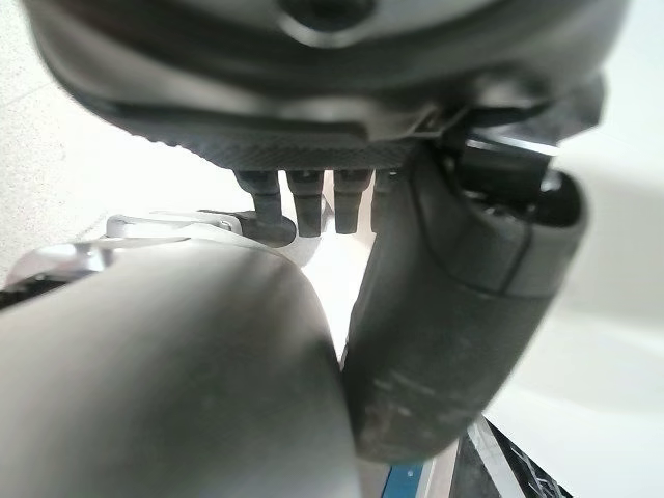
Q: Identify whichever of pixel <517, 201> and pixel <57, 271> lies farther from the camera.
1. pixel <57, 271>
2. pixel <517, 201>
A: 1.
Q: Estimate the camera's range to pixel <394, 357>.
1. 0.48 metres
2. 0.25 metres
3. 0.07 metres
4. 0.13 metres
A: 3.
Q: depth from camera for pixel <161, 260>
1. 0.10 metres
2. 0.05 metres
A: 1.
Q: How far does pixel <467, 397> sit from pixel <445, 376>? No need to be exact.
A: 0.01 metres.
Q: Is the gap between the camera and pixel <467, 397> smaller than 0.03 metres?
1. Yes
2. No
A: 2.
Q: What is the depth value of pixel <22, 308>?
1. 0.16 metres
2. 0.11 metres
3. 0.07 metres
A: 3.
